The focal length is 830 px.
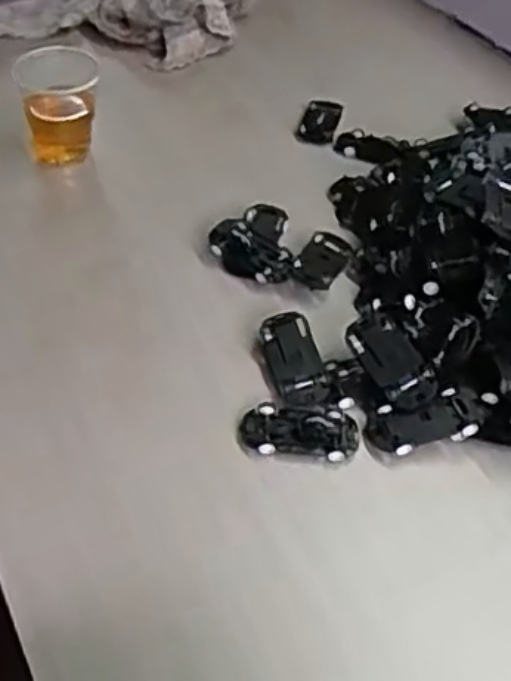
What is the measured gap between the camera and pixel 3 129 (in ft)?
2.100

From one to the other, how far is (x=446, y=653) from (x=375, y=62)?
0.509 metres

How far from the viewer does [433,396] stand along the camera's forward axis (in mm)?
489

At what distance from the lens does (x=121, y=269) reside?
564 millimetres

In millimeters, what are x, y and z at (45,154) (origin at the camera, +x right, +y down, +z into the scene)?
(-166, -147, 639)

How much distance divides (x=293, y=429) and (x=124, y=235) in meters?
0.199

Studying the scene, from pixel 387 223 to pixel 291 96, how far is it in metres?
0.203

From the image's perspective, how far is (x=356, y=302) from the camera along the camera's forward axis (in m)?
0.559

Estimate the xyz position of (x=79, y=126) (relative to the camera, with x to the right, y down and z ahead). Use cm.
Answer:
(-13.9, -16.8, 63.5)

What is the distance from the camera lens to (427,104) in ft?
2.411

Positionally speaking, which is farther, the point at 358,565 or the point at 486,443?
the point at 486,443

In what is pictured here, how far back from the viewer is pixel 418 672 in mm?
413

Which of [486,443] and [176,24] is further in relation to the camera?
[176,24]

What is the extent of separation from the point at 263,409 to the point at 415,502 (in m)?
0.097

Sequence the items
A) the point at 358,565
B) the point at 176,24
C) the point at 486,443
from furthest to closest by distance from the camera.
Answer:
the point at 176,24
the point at 486,443
the point at 358,565

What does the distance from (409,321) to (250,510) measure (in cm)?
15.4

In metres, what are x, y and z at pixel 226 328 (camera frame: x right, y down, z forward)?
(-0.019, -0.008, 0.535)

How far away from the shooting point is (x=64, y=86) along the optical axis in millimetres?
599

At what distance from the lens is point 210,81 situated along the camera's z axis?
28.88 inches

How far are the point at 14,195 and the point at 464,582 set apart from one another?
39.9 centimetres

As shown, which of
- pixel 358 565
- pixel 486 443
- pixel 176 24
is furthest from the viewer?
pixel 176 24

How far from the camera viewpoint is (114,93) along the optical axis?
71.3 cm
